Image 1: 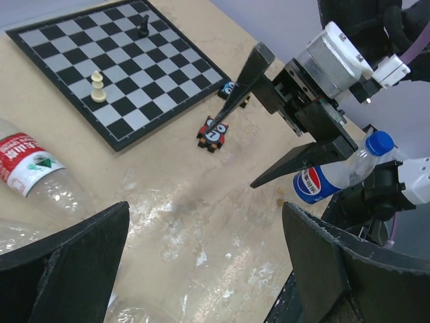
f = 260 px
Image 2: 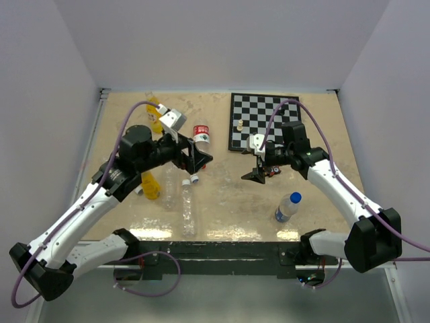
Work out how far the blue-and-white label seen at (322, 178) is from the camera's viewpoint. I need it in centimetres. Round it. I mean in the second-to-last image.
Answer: 41
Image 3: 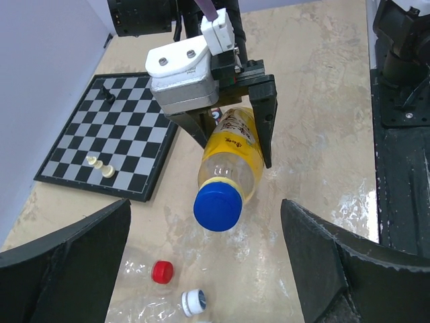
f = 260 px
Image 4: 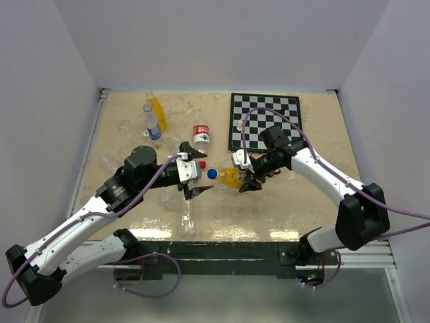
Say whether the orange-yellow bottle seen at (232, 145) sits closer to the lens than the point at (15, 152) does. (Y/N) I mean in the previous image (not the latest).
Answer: Y
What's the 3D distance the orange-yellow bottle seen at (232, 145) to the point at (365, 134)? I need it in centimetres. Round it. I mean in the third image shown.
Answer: 31
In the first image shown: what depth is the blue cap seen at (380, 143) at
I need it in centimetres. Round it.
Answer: 33
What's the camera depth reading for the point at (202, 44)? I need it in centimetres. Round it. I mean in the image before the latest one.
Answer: 16
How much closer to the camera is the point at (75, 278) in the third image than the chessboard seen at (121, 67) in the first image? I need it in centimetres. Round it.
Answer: 43
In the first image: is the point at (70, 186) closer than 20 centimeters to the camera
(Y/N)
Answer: N
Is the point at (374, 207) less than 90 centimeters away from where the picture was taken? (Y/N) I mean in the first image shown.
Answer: Y
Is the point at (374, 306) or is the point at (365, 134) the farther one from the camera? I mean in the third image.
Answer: point at (365, 134)
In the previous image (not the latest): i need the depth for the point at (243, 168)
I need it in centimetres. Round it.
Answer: 20
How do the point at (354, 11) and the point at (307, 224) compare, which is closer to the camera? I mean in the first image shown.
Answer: point at (307, 224)
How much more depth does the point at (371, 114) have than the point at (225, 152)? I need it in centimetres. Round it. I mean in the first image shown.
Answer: 17
